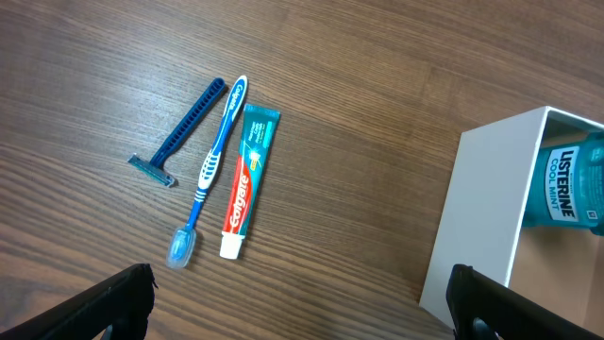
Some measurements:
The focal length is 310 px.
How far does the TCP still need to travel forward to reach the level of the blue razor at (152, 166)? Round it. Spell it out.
seventeen centimetres
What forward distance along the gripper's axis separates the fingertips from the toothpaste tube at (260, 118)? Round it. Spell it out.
twenty-two centimetres
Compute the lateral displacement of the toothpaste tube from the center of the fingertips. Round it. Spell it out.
left four centimetres
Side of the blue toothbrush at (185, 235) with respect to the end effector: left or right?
left
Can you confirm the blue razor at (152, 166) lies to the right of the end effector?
no
